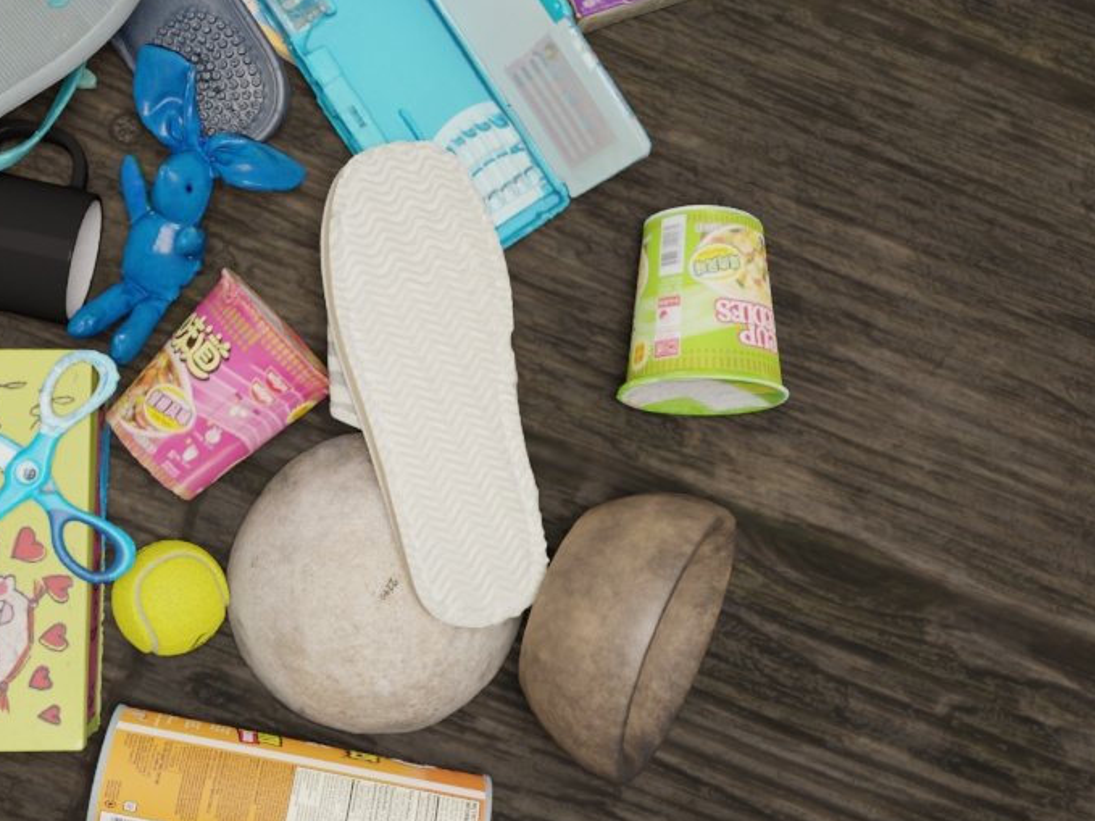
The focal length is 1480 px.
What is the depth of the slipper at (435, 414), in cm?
82.3
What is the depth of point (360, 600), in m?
0.81
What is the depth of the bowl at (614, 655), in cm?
82.5
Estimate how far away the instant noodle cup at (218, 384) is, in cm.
85.0
